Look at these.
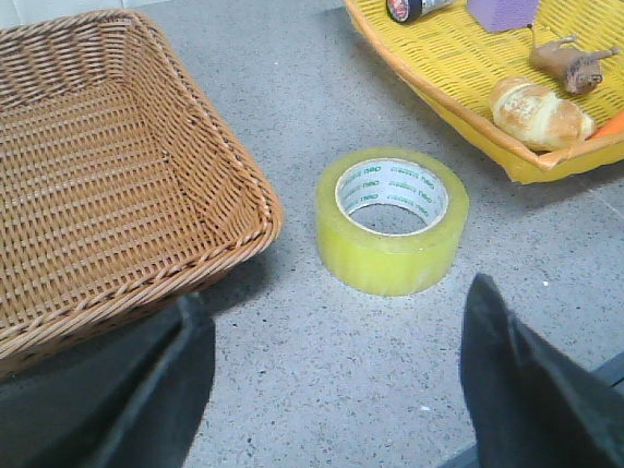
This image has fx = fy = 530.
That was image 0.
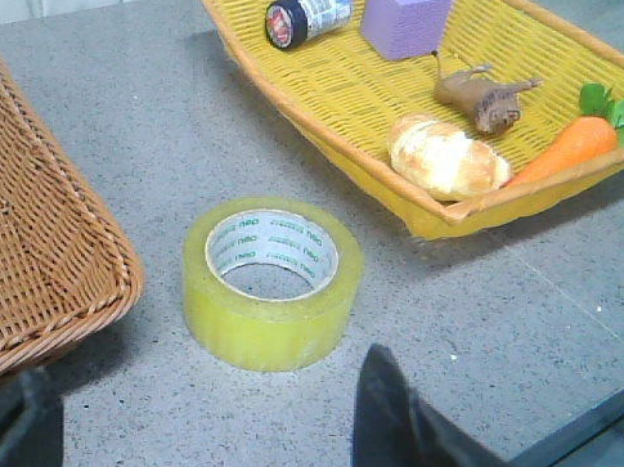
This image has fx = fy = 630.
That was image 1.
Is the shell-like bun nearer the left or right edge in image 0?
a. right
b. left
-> a. right
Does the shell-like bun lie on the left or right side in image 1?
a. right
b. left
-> a. right
